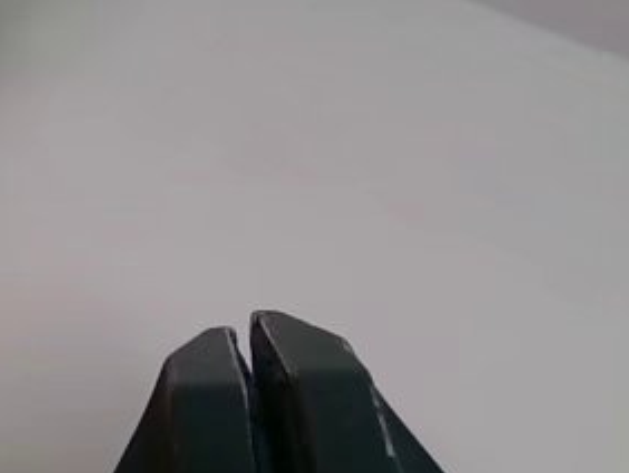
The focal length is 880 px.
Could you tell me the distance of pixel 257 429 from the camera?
78mm

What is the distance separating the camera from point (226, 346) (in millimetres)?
84

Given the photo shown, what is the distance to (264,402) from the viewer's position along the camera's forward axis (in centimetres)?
8.0

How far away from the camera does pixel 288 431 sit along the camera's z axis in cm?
7.2

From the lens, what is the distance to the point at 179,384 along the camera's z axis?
74 mm
